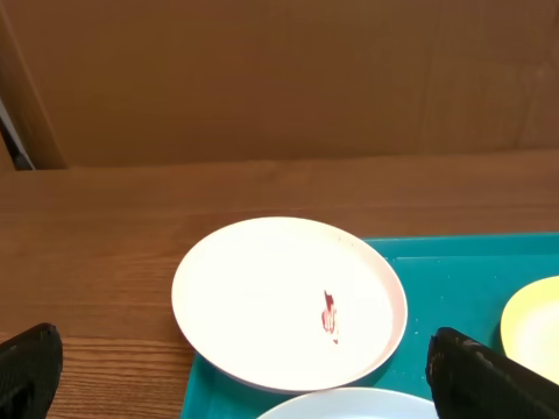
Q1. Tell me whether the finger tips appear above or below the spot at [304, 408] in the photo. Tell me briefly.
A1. In the photo, the finger tips are above the spot at [304, 408].

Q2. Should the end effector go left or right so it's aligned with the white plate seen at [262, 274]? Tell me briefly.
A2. Confirmed: right.

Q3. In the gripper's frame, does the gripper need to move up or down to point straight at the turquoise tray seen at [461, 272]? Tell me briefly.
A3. Shift down.

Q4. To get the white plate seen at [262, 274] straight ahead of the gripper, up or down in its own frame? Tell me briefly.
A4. Move the gripper down.

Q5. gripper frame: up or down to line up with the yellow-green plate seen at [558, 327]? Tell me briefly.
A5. It's down.

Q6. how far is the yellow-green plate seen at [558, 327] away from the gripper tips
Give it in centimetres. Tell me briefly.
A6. I'd put it at 30.2 cm.

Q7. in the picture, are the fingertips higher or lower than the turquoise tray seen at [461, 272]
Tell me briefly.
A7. In the picture, the fingertips appear lower than the turquoise tray seen at [461, 272].

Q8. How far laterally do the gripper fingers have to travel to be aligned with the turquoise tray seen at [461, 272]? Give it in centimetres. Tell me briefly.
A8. That's 19.8 cm right.

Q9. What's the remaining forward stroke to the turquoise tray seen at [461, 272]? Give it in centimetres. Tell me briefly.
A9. I'd say 21.3 cm.

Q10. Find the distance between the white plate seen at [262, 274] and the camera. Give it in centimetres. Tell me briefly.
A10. I'd estimate 34.3 cm.

